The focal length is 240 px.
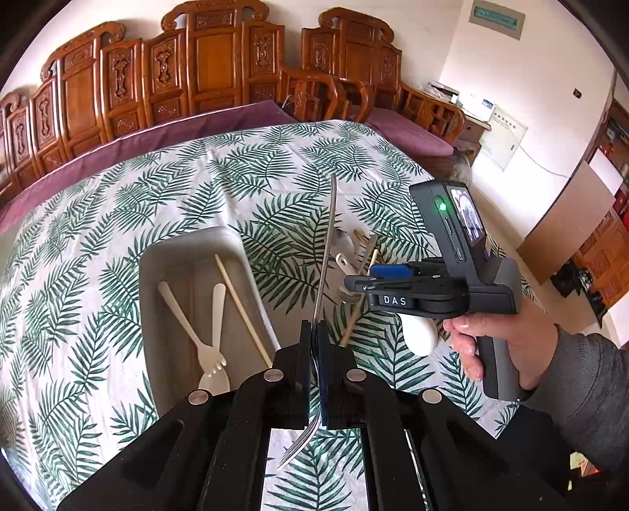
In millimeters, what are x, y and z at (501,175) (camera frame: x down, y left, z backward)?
(-672, -1364, -1268)

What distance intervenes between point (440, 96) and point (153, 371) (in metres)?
1.95

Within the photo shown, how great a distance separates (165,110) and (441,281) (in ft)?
4.10

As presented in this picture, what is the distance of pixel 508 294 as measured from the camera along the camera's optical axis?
4.76 inches

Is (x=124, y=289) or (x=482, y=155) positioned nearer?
(x=124, y=289)

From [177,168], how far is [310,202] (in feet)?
0.96

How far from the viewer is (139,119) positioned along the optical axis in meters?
0.74

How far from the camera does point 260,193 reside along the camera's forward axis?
383 mm

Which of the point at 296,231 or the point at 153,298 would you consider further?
the point at 296,231

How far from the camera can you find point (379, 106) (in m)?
1.25

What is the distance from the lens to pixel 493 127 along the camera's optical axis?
1141 mm

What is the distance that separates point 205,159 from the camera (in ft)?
1.42

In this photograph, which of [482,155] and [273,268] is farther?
[482,155]

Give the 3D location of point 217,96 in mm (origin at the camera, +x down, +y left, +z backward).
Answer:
(-816, 460, -870)

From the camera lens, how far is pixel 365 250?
1.122 ft

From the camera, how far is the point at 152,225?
31.1cm

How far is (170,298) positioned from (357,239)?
0.874 ft
